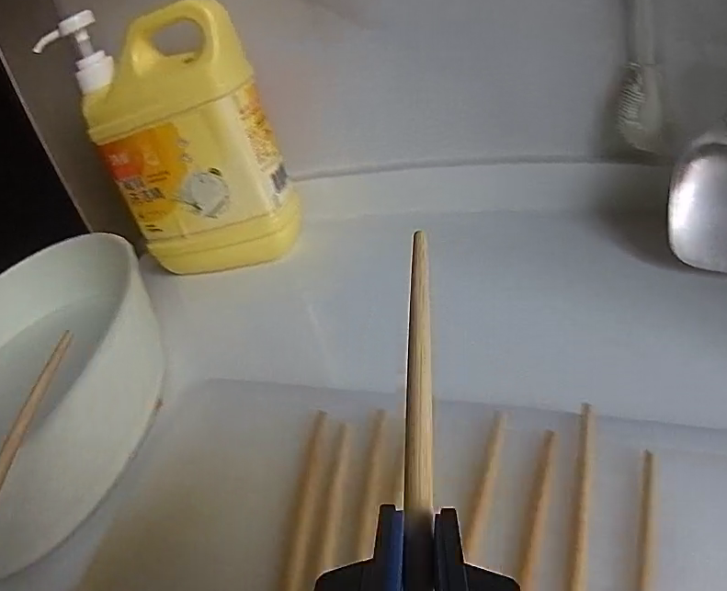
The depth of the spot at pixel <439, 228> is 43 centimetres.
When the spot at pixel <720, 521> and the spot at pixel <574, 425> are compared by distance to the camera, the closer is the spot at pixel <720, 521>.
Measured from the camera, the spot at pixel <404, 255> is 41 centimetres away.
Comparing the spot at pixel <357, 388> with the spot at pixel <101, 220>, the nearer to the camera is the spot at pixel <357, 388>.
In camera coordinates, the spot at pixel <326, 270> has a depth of 42 centimetres.
